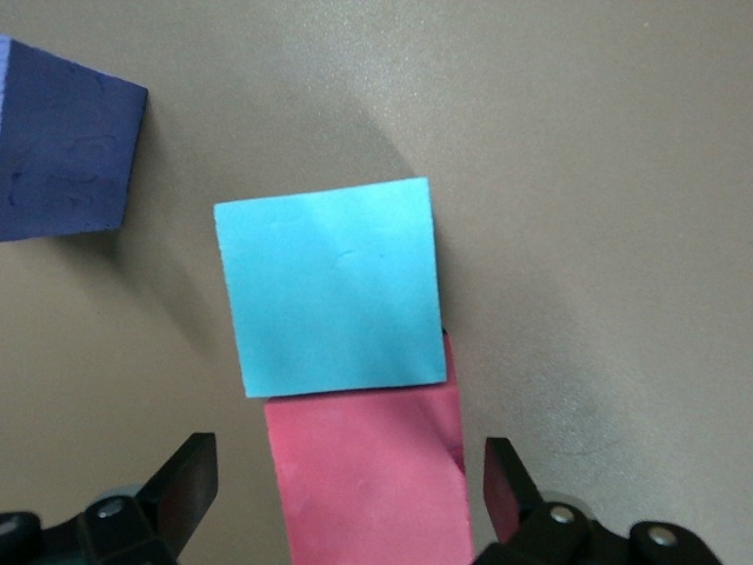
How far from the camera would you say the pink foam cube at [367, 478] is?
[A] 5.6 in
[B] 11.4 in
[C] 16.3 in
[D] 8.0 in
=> [A]
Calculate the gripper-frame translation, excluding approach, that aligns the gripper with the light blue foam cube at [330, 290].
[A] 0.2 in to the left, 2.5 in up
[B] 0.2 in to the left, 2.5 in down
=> [A]
